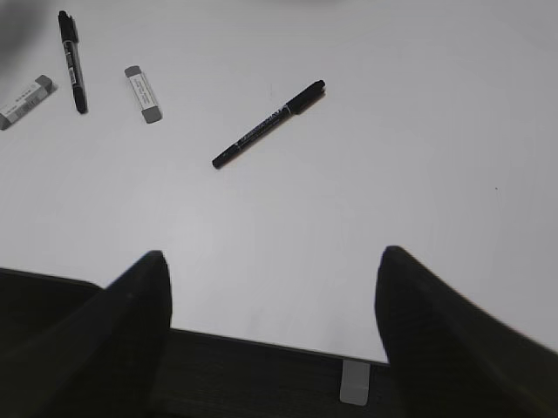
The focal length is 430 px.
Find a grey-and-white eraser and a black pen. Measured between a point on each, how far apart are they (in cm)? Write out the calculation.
Grey-and-white eraser: at (144, 93), depth: about 40.6 cm
Black pen: at (297, 104), depth: about 40.3 cm
Offset in the image plane: about 14.5 cm
Depth offset = 40.6 - 40.3 = 0.3 cm
Distance = sqrt(offset in the image plane^2 + depth offset^2) = sqrt(14.5^2 + 0.3^2) = 14.5 cm
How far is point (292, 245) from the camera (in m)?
0.347
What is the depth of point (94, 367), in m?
0.074
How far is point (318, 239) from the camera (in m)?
0.349
